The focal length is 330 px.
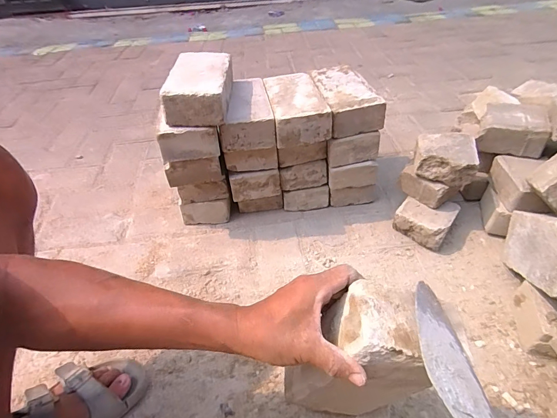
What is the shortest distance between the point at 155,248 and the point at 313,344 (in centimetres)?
53.4

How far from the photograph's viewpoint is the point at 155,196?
85.1 centimetres

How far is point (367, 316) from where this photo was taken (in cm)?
28.0

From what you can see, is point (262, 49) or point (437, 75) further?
point (262, 49)

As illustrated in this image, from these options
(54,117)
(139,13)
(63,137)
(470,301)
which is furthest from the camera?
(139,13)

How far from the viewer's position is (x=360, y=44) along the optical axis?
4.858 ft

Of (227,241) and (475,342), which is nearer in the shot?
(475,342)

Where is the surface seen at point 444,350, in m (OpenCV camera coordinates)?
(0.127, 0.108, 0.253)

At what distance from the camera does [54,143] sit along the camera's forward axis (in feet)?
3.444

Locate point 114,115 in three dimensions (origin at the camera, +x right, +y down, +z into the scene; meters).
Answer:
(-0.575, -0.327, 1.169)

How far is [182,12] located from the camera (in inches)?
79.22

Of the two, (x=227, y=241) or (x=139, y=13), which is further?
(x=139, y=13)

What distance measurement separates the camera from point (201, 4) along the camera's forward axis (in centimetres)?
201.7

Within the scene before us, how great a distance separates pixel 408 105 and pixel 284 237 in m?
0.674

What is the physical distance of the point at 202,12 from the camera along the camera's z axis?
6.582 ft

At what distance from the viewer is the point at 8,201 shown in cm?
36.0

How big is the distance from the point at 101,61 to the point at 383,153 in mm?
1383

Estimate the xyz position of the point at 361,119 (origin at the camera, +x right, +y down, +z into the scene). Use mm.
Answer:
(156, -170, 631)

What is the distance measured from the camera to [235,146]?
2.053 ft

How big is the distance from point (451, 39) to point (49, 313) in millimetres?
1718

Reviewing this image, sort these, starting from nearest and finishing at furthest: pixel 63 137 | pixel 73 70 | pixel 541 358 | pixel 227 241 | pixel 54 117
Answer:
pixel 541 358, pixel 227 241, pixel 63 137, pixel 54 117, pixel 73 70

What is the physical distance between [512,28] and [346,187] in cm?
138.5

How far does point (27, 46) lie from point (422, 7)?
2.132 meters
